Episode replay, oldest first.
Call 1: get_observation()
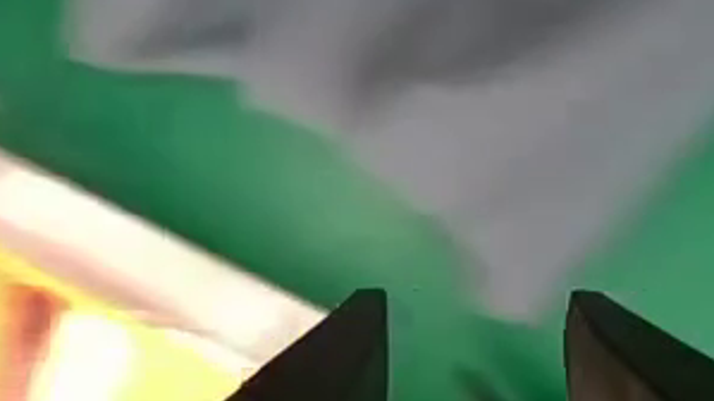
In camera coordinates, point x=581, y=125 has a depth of 19.0 centimeters.
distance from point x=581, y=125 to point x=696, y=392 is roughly 12.5 centimeters
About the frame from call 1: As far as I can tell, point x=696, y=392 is 7.3 centimeters from the camera.
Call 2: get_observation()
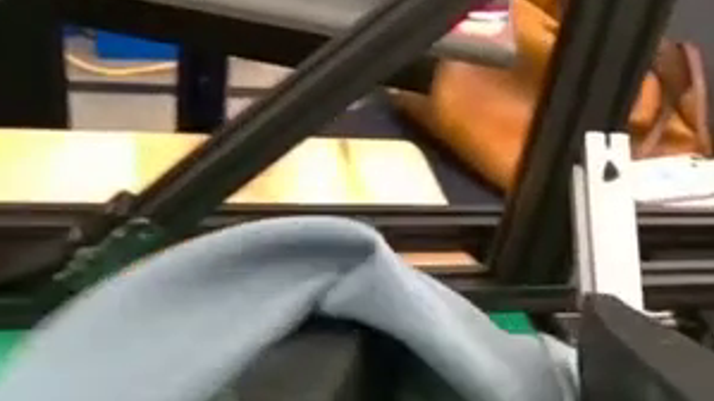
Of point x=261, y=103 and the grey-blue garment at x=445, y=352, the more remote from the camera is point x=261, y=103.
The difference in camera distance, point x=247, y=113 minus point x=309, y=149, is -19.0 centimeters.
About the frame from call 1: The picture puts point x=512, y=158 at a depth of 19.8 centimeters.
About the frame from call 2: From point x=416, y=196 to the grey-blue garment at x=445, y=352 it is 40.2 centimeters.
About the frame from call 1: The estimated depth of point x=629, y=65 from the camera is 18.3 centimeters.
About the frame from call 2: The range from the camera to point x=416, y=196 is 48.7 centimeters.
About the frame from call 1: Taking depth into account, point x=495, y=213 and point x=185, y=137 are 9.1 centimeters apart.
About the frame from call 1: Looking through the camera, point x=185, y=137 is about 22.3 centimeters away.
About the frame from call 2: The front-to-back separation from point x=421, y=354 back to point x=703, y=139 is 88.4 centimeters.
